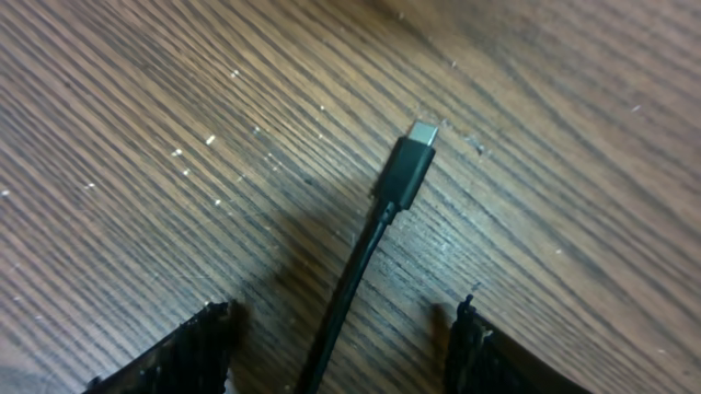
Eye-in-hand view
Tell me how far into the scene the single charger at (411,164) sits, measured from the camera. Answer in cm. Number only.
10.8
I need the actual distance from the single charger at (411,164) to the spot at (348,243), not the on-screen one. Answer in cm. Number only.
3.0
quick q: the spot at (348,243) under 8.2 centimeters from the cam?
no
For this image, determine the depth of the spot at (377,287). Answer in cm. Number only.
10.5
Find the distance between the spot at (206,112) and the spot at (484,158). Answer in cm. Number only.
8.9
